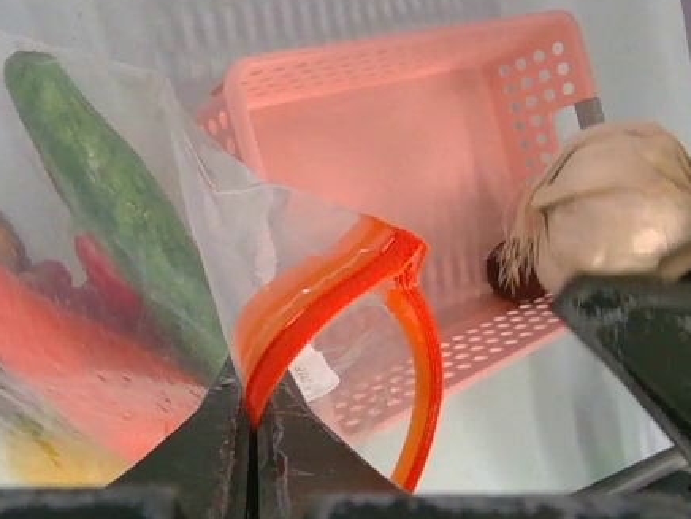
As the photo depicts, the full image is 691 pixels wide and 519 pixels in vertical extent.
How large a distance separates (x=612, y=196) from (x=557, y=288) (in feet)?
0.091

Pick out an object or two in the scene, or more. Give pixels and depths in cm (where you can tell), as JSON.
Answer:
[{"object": "orange-red zipper", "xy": [333, 273]}, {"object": "yellow fruit", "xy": [48, 456], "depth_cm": 33.4}, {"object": "long green pod", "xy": [111, 194], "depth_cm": 34.5}]

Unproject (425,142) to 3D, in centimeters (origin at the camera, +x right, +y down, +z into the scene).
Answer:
(5.8, -8.7, 52.3)

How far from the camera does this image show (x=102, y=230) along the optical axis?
347mm

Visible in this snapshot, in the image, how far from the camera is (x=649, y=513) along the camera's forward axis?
0.116ft

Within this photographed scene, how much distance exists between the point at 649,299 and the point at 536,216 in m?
0.033

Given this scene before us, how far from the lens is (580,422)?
0.602 m

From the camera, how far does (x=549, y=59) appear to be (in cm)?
52.5

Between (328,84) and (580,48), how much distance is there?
7.34 inches

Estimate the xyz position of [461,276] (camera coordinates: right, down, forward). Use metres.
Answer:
(0.086, 0.014, 0.532)

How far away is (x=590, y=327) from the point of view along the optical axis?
188mm

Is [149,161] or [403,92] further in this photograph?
[403,92]

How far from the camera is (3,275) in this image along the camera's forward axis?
33.0 centimetres

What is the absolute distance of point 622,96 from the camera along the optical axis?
68.1 centimetres

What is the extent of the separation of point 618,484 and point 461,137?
333 mm

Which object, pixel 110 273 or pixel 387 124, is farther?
pixel 387 124

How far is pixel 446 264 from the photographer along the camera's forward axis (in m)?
0.524

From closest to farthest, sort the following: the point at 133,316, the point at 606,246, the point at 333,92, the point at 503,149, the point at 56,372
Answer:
the point at 606,246
the point at 56,372
the point at 133,316
the point at 333,92
the point at 503,149
